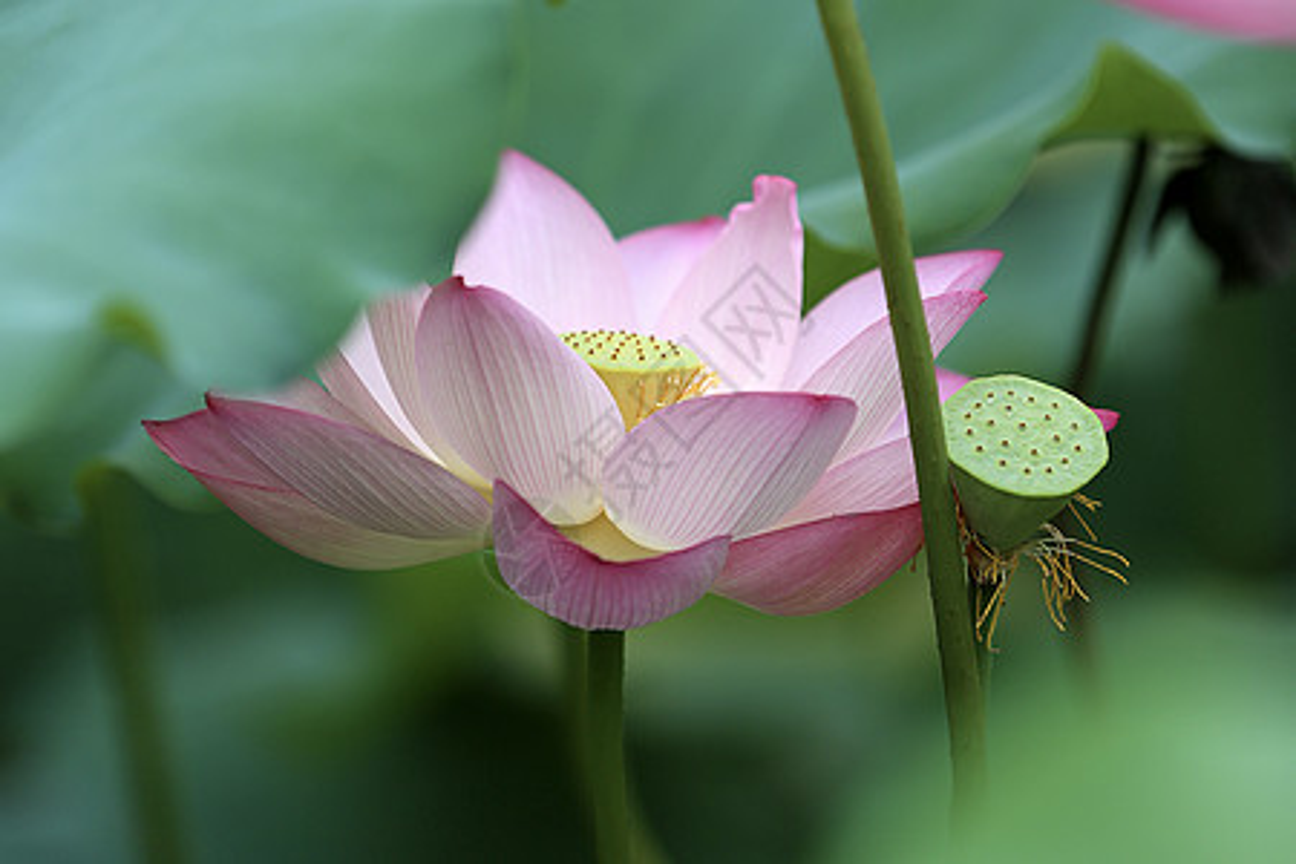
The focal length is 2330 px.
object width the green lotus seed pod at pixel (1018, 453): 1.7 in.
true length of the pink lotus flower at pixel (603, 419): 9.0 in.
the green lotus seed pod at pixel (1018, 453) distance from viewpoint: 23.4 in.
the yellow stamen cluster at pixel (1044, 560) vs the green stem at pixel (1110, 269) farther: The green stem.
